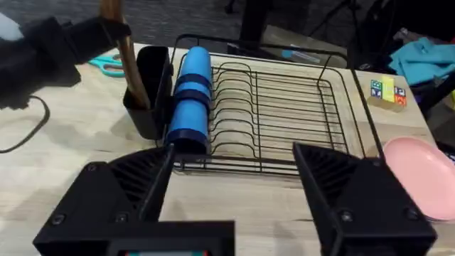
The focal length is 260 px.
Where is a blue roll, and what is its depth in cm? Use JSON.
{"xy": [188, 131], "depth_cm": 43.8}
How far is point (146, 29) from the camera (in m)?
2.111
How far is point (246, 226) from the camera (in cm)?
45.8
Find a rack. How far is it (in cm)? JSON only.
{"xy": [279, 107], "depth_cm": 61.9}
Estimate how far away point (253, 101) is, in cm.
61.9
